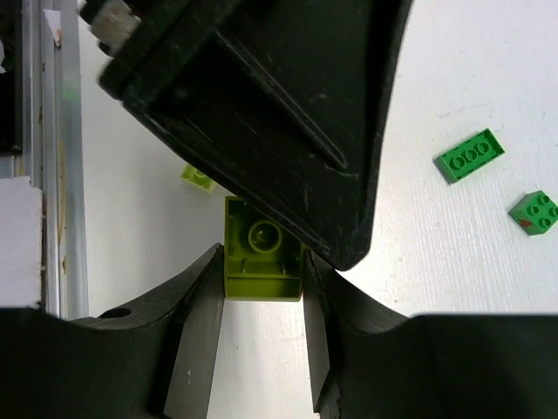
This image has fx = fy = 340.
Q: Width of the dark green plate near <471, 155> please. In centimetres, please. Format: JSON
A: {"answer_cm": 3.2}
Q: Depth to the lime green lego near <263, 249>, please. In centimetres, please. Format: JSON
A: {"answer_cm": 13.3}
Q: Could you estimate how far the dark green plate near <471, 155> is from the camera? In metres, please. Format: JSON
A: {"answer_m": 0.355}
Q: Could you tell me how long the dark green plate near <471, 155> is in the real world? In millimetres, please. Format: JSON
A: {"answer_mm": 69}
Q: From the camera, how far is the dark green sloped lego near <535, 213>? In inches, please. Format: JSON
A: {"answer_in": 13.1}
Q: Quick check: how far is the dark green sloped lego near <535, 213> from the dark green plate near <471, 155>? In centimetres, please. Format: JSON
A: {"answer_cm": 8.3}
